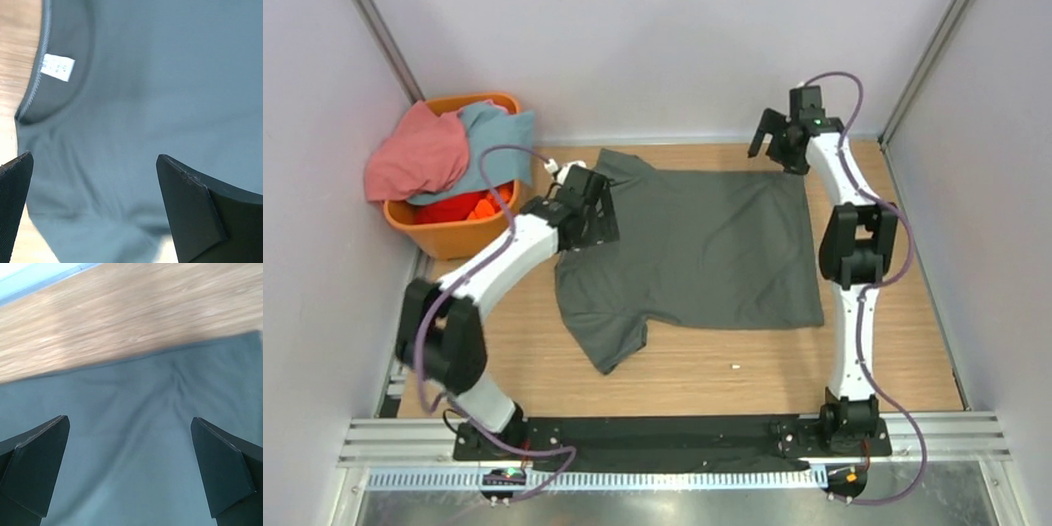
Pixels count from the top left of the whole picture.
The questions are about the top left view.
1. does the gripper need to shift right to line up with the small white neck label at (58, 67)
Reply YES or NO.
NO
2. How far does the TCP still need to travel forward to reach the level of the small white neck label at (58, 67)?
130 millimetres
